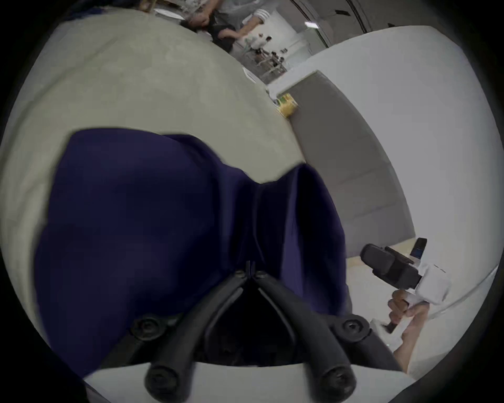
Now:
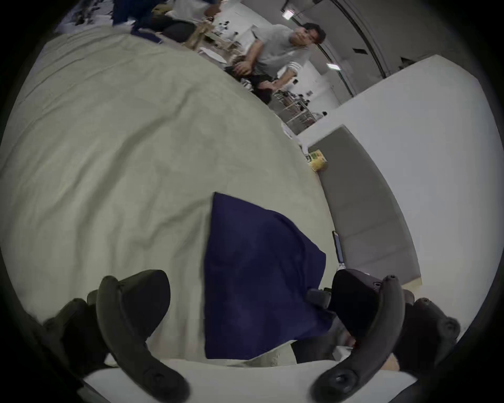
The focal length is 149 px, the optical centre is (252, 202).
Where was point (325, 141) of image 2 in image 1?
[297, 88]
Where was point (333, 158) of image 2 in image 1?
[307, 104]
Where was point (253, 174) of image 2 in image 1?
[174, 102]
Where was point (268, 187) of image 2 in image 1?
[199, 118]
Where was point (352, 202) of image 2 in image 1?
[330, 149]
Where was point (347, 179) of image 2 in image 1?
[323, 124]
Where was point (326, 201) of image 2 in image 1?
[299, 149]
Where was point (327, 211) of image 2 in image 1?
[301, 159]
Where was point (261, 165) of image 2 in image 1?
[193, 94]
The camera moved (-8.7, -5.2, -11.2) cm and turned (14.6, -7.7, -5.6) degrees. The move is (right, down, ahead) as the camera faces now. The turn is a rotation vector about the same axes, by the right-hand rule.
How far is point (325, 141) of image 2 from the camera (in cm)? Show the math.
In image 1: (297, 88)
Lens distortion: too large to triangulate
Depth by eye ≈ 100.6 cm
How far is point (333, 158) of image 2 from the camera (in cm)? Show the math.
In image 1: (307, 104)
Lens distortion: too large to triangulate
Depth by eye ≈ 90.2 cm
